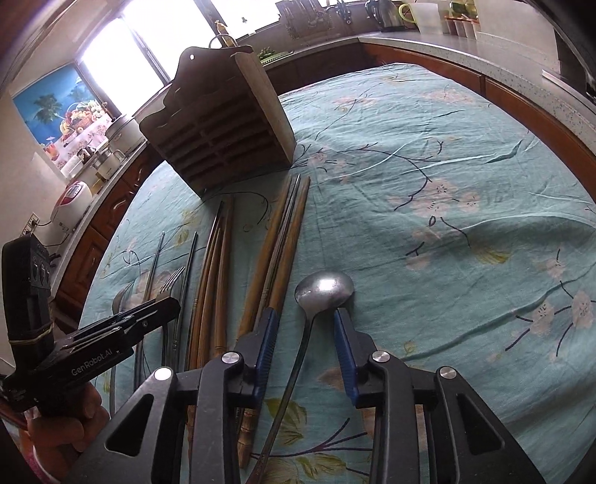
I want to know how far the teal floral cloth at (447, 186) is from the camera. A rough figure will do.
135 mm

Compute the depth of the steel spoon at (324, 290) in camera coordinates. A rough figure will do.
123 mm

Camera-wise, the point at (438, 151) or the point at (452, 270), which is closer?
the point at (452, 270)

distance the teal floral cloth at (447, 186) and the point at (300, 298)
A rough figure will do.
128 mm

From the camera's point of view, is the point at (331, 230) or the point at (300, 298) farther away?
the point at (331, 230)

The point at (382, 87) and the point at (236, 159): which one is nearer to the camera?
the point at (236, 159)

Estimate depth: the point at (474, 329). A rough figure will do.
84 mm

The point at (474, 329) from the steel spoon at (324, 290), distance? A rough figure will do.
83 mm

